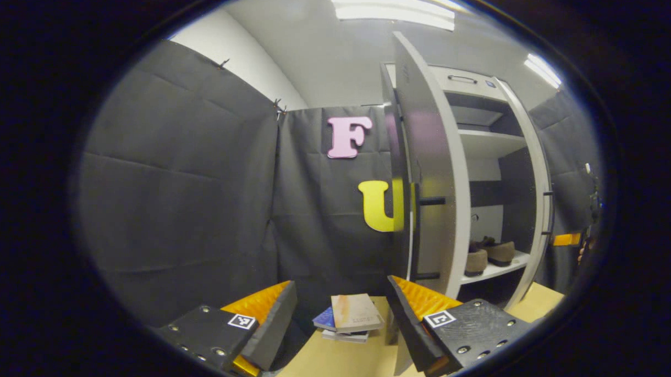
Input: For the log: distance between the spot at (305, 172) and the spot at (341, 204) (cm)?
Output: 32.3cm.
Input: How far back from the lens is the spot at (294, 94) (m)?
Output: 2.300m.
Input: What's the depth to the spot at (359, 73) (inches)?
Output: 80.2in.
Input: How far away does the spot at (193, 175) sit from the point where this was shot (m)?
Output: 0.599m.
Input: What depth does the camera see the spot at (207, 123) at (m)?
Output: 0.647m.
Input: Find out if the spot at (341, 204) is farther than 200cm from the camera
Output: No.
